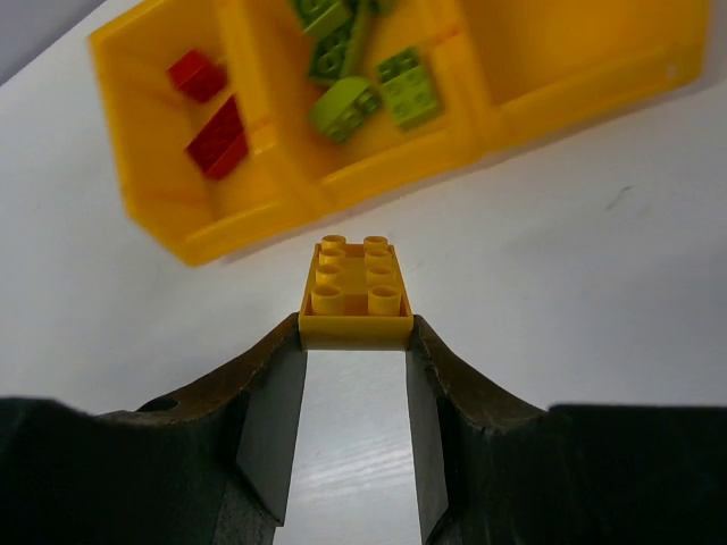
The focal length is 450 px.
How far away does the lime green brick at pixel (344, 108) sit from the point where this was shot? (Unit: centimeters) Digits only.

29.9

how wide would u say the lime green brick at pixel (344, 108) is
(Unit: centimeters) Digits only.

3.2

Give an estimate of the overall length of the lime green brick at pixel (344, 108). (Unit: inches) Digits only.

1.9

